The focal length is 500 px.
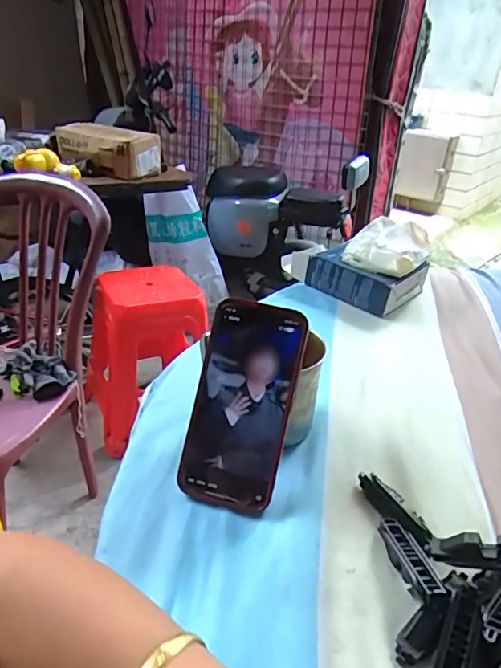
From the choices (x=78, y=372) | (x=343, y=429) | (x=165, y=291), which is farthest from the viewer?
(x=165, y=291)

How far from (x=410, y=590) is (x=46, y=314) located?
182.0 cm

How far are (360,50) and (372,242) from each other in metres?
2.057

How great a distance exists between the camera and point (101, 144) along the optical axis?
176.8 cm

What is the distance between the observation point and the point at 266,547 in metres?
0.357

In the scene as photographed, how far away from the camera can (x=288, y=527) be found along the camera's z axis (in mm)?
374

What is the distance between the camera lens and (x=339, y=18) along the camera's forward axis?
2.342 meters

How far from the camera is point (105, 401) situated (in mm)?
1896

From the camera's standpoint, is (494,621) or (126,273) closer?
(494,621)

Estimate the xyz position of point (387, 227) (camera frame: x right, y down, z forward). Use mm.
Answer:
(224, -174, 812)

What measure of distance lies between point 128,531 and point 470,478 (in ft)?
0.976

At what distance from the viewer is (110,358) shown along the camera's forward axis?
1.834 m

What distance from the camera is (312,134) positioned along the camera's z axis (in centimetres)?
269.3

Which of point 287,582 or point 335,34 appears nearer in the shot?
point 287,582

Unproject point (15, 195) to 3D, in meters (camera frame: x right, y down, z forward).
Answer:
(-0.604, -0.356, 1.274)

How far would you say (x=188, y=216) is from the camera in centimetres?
226.0

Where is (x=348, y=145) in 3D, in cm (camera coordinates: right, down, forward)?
(52.1, -99.8, 262.5)

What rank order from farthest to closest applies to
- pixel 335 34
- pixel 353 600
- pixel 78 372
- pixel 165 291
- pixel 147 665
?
pixel 335 34 > pixel 165 291 > pixel 78 372 > pixel 353 600 > pixel 147 665

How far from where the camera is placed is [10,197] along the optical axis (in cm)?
130.2

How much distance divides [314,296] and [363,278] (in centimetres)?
8.0

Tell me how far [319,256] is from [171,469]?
450mm

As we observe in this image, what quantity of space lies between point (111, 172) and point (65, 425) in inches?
35.41

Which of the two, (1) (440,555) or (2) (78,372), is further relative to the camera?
(2) (78,372)
